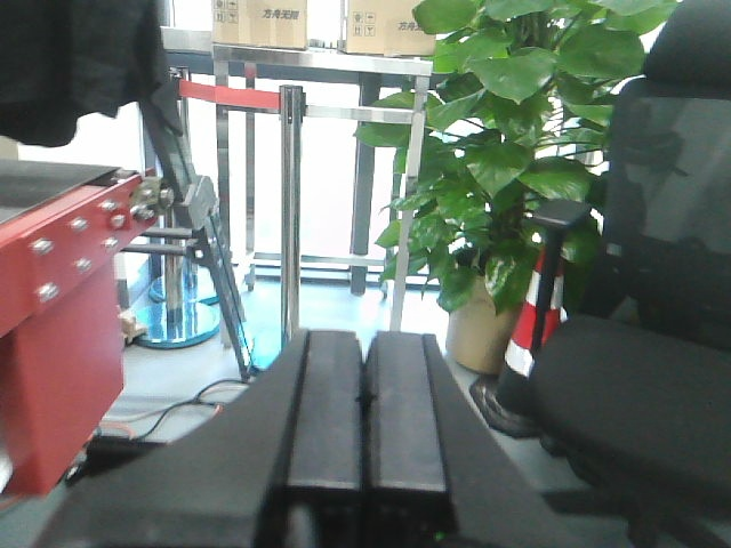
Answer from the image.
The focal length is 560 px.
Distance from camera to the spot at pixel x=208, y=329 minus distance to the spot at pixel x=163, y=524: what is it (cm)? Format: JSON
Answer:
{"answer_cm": 186}
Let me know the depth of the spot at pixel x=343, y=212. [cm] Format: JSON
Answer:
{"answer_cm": 230}
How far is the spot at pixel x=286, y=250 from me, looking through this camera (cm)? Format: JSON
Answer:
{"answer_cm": 166}
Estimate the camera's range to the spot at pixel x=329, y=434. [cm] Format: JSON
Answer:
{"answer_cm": 8}
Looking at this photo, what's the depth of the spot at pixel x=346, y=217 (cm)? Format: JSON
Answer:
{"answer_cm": 231}
